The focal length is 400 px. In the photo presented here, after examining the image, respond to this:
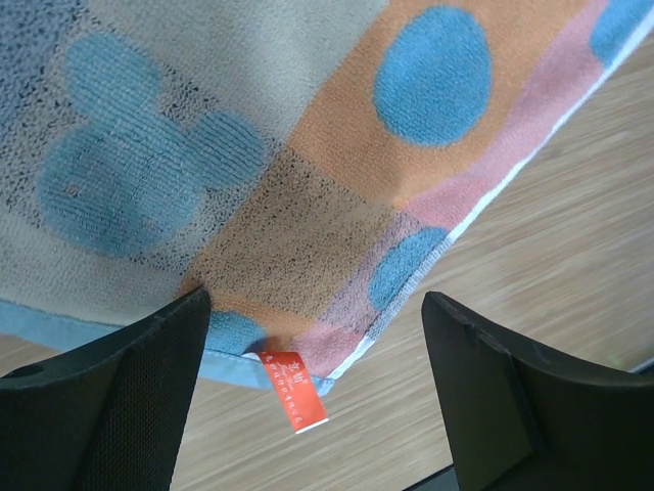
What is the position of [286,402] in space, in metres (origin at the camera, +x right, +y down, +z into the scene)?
(-0.017, 0.065, 0.168)

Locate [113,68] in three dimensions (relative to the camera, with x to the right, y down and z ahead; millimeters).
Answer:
(-57, -47, 105)

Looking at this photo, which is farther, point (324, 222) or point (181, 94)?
point (324, 222)

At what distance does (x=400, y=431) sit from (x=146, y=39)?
0.250 metres

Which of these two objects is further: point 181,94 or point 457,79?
point 457,79

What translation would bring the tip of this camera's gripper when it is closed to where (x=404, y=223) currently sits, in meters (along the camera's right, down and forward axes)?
(0.034, -0.028, 0.014)

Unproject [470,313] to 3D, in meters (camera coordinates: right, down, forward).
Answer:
(0.041, 0.019, 0.116)

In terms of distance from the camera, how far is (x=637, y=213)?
23.1 cm

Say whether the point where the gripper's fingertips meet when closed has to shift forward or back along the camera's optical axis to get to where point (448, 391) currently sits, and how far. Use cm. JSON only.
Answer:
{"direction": "back", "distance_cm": 3.0}

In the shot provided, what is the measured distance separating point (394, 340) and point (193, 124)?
143 mm

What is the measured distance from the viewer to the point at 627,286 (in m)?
0.272

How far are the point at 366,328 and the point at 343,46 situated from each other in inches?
4.69

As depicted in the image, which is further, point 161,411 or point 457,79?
point 457,79

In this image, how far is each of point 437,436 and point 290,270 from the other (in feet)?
0.652

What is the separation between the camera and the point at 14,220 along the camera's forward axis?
0.115 metres

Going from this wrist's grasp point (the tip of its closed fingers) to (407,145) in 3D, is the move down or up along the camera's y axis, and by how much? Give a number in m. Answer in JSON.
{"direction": "up", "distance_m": 0.055}

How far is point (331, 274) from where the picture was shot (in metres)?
0.164

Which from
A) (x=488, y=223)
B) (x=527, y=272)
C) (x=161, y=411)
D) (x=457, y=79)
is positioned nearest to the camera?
(x=161, y=411)

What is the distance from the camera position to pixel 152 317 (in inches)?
4.29

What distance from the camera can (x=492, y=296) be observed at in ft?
0.720

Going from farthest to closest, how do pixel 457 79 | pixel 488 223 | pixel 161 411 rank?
pixel 488 223 → pixel 457 79 → pixel 161 411

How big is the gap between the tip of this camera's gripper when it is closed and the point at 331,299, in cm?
2.2

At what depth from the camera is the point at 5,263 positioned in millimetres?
119

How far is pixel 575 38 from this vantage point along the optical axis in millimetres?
148

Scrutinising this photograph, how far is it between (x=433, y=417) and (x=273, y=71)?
23.7 cm

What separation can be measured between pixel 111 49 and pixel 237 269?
78 mm

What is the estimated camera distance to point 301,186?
14.0 centimetres
